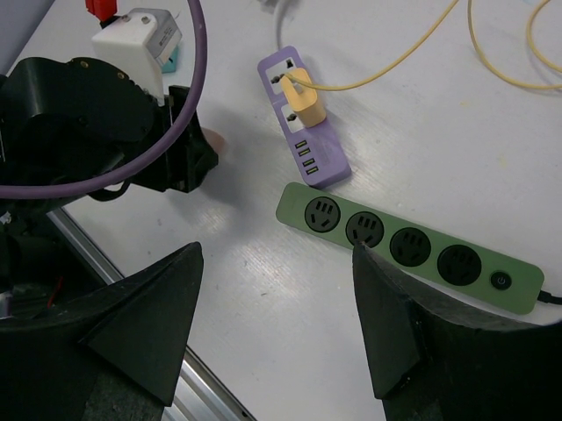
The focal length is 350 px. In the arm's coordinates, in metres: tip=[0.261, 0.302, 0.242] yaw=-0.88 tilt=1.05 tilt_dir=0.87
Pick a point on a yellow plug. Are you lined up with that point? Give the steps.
Yellow plug: pixel (306, 103)
Where the gripper would land if lowered vertically: (349, 255)
Offset right in the picture ≈ -0.026 m
Offset up in the picture ≈ 0.140 m
Picture right, in the arm's axes = (cos(yaw), sin(yaw)) = (cos(-0.88), sin(-0.88)) = (0.637, -0.771)
Picture up, in the arm's axes = (-sin(yaw), cos(yaw)) = (0.771, 0.637)
Move = offset right × picture right + offset up × picture up = -0.026 × (0.637, -0.771) + 0.140 × (0.771, 0.637) = (0.091, 0.109) m
Target = tip + move = (0.261, 0.302) + (0.091, 0.109) = (0.352, 0.411) m
Length of the move = √(0.091² + 0.109²) = 0.142 m
Lined up (within 0.02 m)? 0.142 ≥ 0.02, so no
